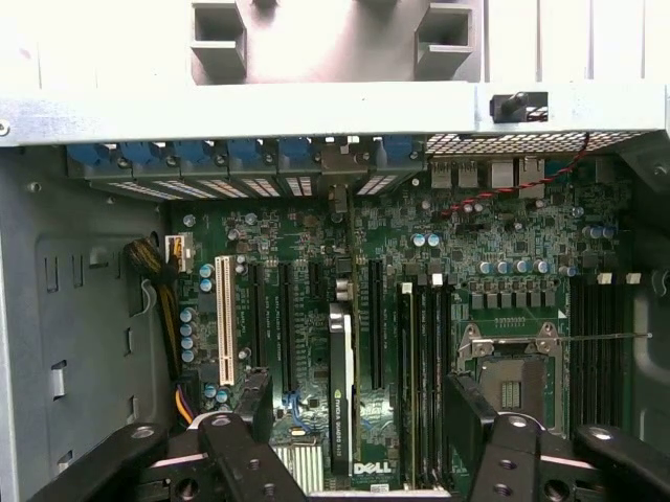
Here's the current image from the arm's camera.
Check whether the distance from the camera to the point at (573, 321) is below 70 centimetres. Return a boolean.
true
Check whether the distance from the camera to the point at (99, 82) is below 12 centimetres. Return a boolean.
false
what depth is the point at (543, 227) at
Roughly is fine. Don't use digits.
twenty-nine centimetres
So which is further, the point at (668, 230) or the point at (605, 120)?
the point at (668, 230)
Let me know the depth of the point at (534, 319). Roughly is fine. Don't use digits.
twenty-nine centimetres
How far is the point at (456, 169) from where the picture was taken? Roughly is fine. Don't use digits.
twenty-seven centimetres
